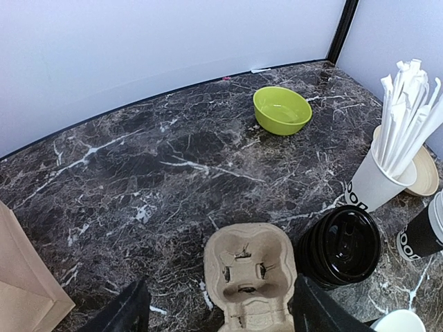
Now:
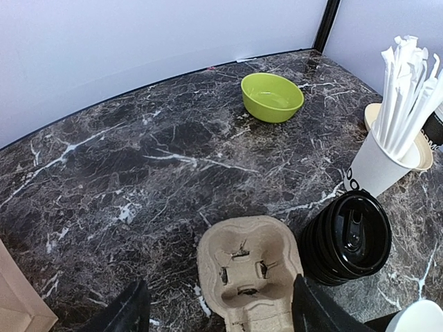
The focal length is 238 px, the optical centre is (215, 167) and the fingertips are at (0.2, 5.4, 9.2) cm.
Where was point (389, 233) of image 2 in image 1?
[378, 246]
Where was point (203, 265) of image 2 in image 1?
[208, 263]
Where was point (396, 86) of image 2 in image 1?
[391, 112]
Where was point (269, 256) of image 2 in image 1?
[268, 259]
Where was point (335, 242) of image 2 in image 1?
[325, 251]
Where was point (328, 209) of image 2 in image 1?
[322, 222]
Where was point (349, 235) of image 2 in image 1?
[341, 245]
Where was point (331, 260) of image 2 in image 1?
[321, 267]
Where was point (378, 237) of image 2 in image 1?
[368, 248]
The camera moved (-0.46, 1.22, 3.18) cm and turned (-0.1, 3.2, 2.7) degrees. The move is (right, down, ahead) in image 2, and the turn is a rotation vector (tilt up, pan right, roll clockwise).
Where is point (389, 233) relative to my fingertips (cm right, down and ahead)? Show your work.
In image 1: (378, 246)
Lens distortion: too large to triangulate
Depth by eye ≈ 20.2 cm
Right of the camera ≈ 18.8 cm
Down from the camera ≈ 7.2 cm
Offset = (right, down, depth) - fingertips = (18.8, 7.2, 20.2) - (0.2, 5.4, 9.2) = (18.6, 1.8, 11.0) cm
If I closed now, would that point be between the fingertips? no
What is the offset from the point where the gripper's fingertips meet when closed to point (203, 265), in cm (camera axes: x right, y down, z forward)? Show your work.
In image 1: (208, 263)
Lens distortion: small
Corrected for the turn = (208, 263) rotated by (0.1, -3.2, -2.7) degrees = (199, 263)
Shift in x = 199 - 203 = -4 px, too small to triangulate
Depth by eye ≈ 21.3 cm
Right of the camera ≈ -1.2 cm
Down from the camera ≈ 9.3 cm
Offset = (right, down, depth) - fingertips = (-1.2, 9.3, 21.3) - (0.2, 5.4, 9.2) = (-1.4, 3.9, 12.1) cm
If I closed now, would that point be between the fingertips? no
